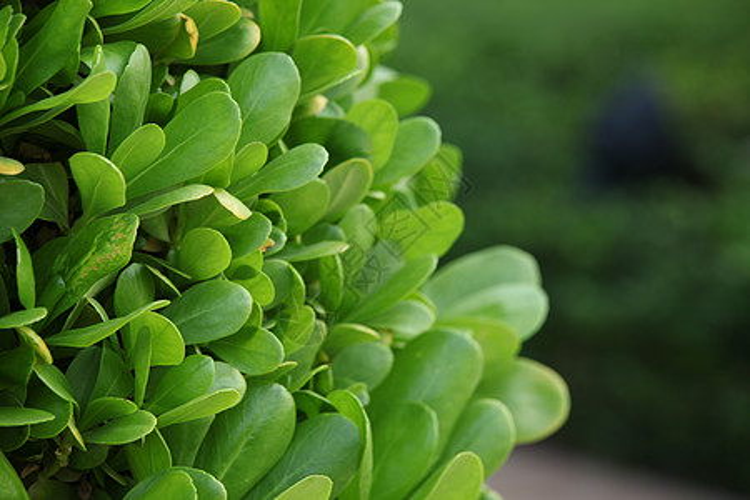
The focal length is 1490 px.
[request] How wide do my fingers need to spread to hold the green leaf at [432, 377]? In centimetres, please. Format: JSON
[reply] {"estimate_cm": 2.3}
